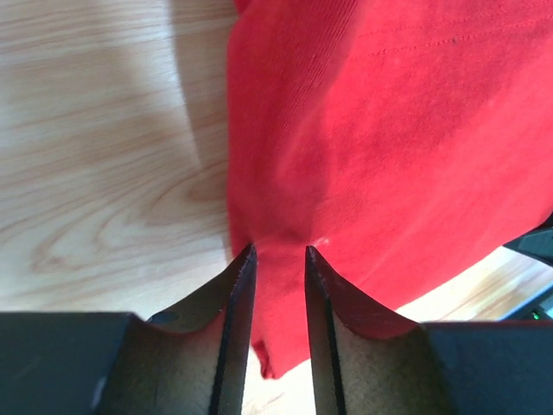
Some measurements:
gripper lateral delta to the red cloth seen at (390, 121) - 48 millimeters right
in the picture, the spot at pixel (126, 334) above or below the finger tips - below
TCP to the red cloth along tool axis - 43 millimeters
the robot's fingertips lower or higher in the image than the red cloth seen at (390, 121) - lower
